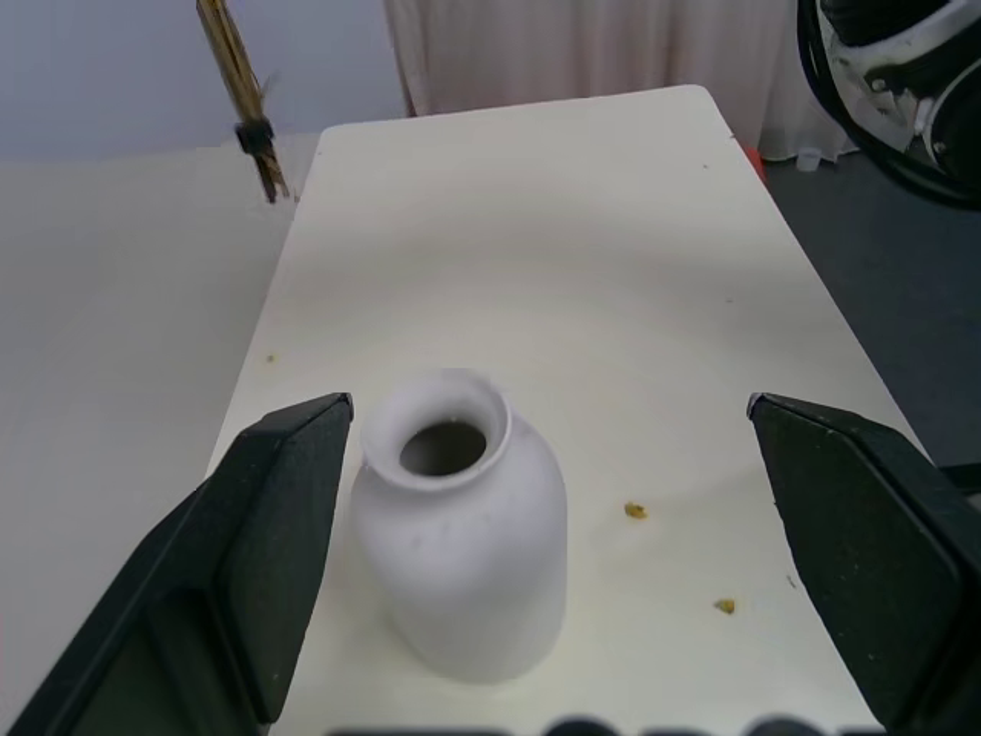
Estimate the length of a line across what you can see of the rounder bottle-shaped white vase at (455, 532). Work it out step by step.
Actual size ~ 6.9 cm
Edges: (374, 568), (562, 485)
Size in pixels = sqrt((562 - 374)**2 + (568 - 485)**2) = 206 px
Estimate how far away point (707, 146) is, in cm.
52.7
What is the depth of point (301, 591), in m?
0.076
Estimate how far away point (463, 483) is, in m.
0.176
